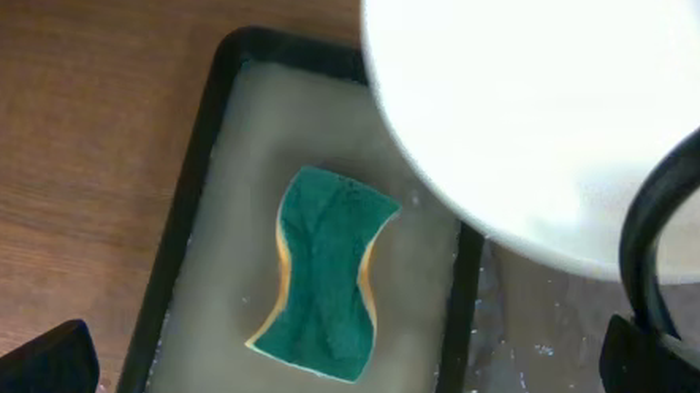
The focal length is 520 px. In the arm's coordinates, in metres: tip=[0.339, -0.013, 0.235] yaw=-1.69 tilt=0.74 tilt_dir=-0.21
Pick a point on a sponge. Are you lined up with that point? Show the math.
Sponge: pixel (314, 335)
Where the gripper would land if lowered vertically: (321, 321)
Offset right in the image ~ -0.004 m
Offset up in the image ~ -0.008 m
Image right, in the arm's axes = (cos(yaw), sin(yaw)) = (cos(-1.69), sin(-1.69)) = (-0.119, -0.993)
Image up, in the arm's axes = (-sin(yaw), cos(yaw)) = (0.993, -0.119)
Move = offset right * image right + offset up * image up = -0.004 * (-0.119, -0.993) + (-0.008) * (0.993, -0.119) = (-0.007, 0.005) m
Goal = tip + move = (0.339, -0.013) + (-0.007, 0.005) = (0.332, -0.008) m
Length of the move = sqrt((-0.007)**2 + 0.005**2) = 0.009 m
Lined up (within 0.02 m)? 0.009 < 0.02, so yes
